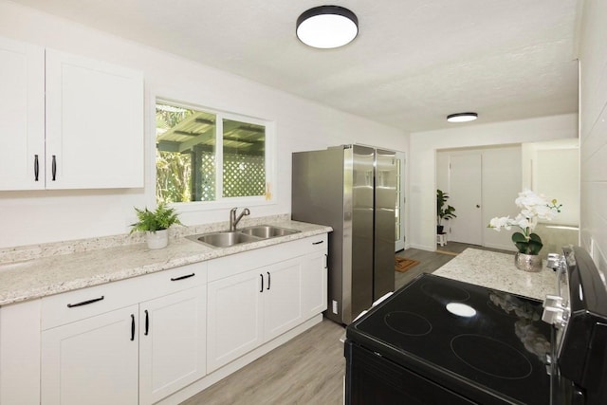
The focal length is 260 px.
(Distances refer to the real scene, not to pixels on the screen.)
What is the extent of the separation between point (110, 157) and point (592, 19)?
2662 mm

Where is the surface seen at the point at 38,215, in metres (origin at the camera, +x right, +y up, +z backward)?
(-1.68, -0.08, -1.67)

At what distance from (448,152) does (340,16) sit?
545cm

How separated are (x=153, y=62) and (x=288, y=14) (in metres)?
1.20

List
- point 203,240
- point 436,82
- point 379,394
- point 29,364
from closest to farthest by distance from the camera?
point 379,394
point 29,364
point 203,240
point 436,82

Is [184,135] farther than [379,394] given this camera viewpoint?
Yes

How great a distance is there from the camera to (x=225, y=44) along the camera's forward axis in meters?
2.04

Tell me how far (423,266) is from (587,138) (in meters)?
3.47

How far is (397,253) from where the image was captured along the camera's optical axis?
16.7 feet

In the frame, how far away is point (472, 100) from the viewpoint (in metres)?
3.31

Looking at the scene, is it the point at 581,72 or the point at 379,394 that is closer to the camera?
the point at 379,394

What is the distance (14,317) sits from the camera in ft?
3.83

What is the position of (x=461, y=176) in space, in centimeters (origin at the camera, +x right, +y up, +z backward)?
(357, 58, -597)

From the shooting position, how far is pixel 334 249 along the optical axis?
2670mm

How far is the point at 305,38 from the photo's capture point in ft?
5.79

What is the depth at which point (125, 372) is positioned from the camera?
146cm

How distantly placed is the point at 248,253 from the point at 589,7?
7.84ft

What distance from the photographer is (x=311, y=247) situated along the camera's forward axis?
2498 mm

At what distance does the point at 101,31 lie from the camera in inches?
73.8

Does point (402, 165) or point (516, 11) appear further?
point (402, 165)

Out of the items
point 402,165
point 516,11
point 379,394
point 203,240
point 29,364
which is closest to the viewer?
point 379,394

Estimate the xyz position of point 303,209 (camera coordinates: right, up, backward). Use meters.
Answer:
(0.01, -0.08, -3.00)

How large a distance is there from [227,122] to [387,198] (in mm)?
1898
